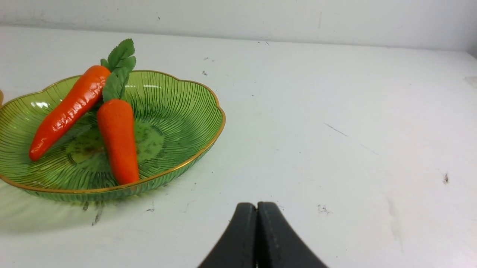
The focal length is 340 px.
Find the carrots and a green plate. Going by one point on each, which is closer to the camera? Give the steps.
Carrots: pixel (68, 109), depth ≈ 37.8 cm
Green plate: pixel (179, 108), depth ≈ 44.8 cm
Depths: 37.8 < 44.8
Answer: carrots
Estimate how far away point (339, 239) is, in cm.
30.1
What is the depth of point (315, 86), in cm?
56.0
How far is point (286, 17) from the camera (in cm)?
72.2
